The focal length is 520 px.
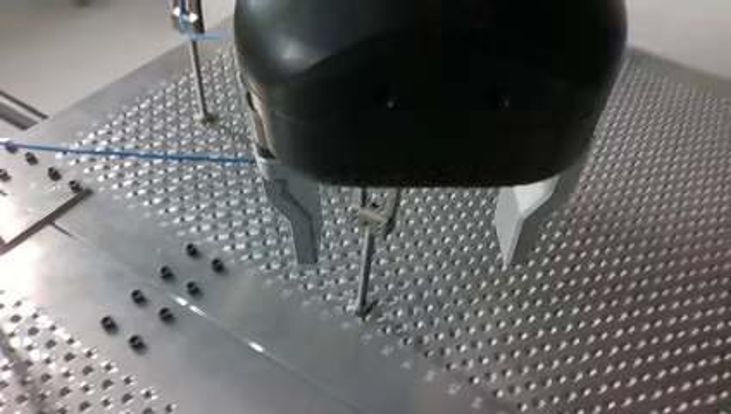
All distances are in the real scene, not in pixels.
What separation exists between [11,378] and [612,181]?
1.969ft

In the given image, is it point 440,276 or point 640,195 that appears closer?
point 440,276

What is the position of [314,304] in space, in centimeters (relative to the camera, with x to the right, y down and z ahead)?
(-4.7, 7.3, 44.8)

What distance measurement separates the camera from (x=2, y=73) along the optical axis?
179.1 cm

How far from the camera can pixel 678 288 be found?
0.503 m

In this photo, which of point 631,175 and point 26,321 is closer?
point 26,321

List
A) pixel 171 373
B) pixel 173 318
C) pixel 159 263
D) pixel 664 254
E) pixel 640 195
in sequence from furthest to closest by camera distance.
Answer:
pixel 640 195 → pixel 664 254 → pixel 159 263 → pixel 173 318 → pixel 171 373

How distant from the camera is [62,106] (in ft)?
5.625

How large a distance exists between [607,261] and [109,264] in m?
0.461

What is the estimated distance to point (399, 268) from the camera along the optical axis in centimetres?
48.4

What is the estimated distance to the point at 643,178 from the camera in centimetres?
61.0

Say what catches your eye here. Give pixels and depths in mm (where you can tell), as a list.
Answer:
- clip post (368,259): 404 mm
- cable (130,154)

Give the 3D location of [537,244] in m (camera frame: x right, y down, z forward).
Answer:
(0.166, 0.025, 0.520)

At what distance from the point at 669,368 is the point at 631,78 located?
475 mm

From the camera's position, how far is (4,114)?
626 millimetres

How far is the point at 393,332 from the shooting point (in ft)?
1.434

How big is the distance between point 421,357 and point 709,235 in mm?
356

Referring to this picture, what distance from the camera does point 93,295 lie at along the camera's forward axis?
0.432m
